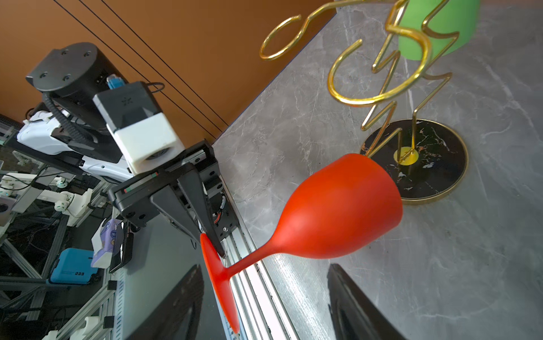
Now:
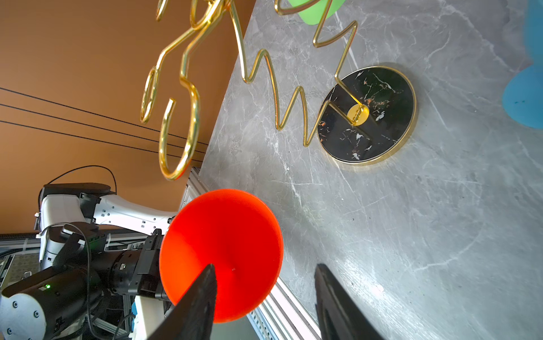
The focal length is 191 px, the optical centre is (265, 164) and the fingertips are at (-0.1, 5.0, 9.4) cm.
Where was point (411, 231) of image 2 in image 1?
[427, 277]
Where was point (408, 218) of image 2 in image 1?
[428, 265]
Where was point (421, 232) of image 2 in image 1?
[437, 282]
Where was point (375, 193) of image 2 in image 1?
[400, 231]
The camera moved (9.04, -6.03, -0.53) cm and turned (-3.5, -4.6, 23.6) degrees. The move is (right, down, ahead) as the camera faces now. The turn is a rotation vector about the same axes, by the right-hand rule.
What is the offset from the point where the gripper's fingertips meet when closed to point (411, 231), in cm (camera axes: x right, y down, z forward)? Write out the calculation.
Match in image 1: (427, 277)
Lens distortion: small
Without the rotation = (427, 277) rotated by (3.5, 4.6, -23.6) degrees = (483, 190)
Shift in x = 483 - 411 = 72 px
Pixels from centre = 483 - 265 = 218 px
Depth = (focal length · move right - pixels from centre · move ahead) / shift = (191 · 9.04 - 218 · (-0.53)) / 72 = (1726.64 - (-115.54)) / 72 = 1842.18 / 72 = 25.6 cm
Right of the camera ≈ 19.6 cm
Down from the camera ≈ 8.4 cm
Offset = (right, down, depth) - fingertips = (19.6, 8.4, 25.6) - (-0.1, 5.0, 9.4) = (19.7, 3.4, 16.2) cm
If I closed now, would that point be between the fingertips? no
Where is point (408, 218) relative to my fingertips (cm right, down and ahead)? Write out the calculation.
Match in image 1: (428, 265)
Lens distortion: small
Without the rotation = (428, 265) rotated by (3.5, 4.6, -23.6) degrees = (480, 178)
Shift in x = 480 - 408 = 72 px
Pixels from centre = 480 - 265 = 215 px
Depth = (focal length · move right - pixels from centre · move ahead) / shift = (191 · 9.04 - 215 · (-0.53)) / 72 = (1726.64 - (-113.95)) / 72 = 1840.59 / 72 = 25.6 cm
Right of the camera ≈ 19.4 cm
Down from the camera ≈ 6.9 cm
Offset = (right, down, depth) - fingertips = (19.4, 6.9, 25.6) - (-0.1, 5.0, 9.4) = (19.5, 1.9, 16.2) cm
If I closed now, would that point be between the fingertips? no
